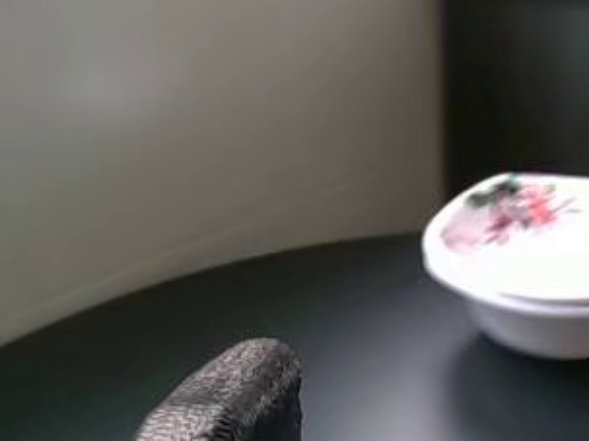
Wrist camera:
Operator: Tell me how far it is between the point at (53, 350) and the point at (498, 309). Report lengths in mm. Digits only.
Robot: 249
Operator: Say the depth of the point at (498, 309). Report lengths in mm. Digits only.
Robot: 337
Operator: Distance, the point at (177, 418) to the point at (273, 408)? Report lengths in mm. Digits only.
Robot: 13
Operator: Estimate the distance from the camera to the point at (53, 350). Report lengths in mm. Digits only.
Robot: 447
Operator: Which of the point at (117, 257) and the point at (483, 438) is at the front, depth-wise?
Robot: point at (483, 438)
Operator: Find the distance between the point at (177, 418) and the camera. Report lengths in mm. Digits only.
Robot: 74
